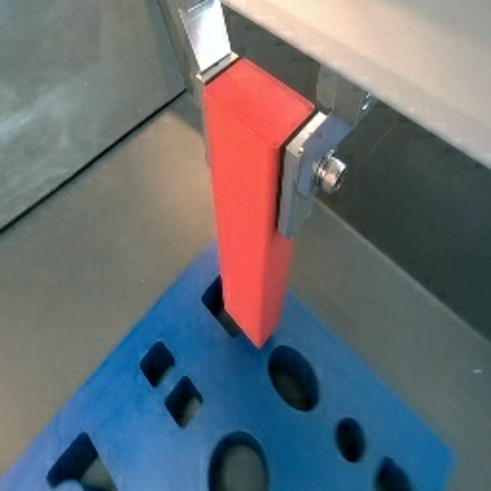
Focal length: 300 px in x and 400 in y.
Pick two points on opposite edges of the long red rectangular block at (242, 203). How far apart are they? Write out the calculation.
True size ~ 13.0 cm
Edges: (226, 310), (263, 71)
Apparent size = sqrt((263 - 226)**2 + (310 - 71)**2) = 242 px
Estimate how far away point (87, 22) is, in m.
0.40
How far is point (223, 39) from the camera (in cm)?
12.2
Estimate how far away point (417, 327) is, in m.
0.30
